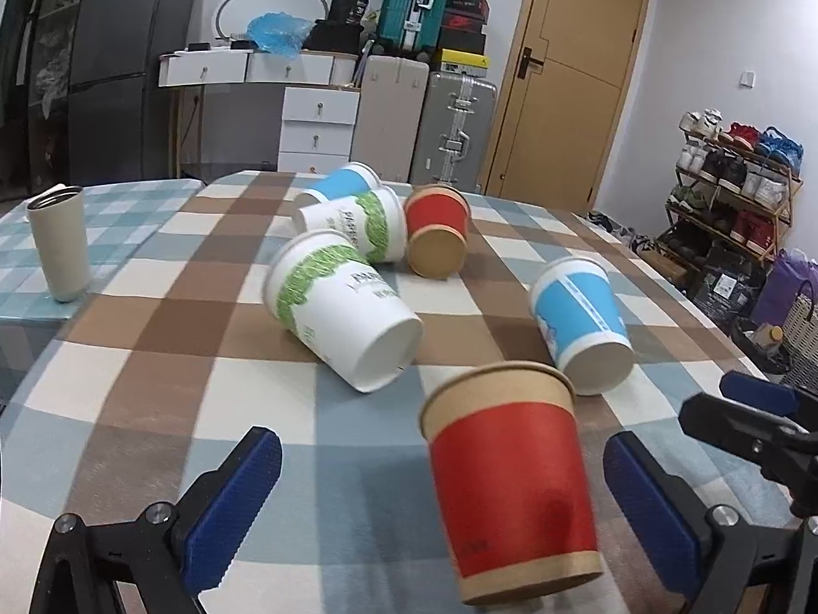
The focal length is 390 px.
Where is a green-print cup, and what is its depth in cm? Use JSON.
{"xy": [320, 285], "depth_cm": 20.4}
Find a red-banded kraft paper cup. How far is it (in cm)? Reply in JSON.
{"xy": [498, 428], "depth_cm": 13.5}
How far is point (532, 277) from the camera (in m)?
0.416
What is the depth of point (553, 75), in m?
2.127
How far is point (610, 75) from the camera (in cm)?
219.2
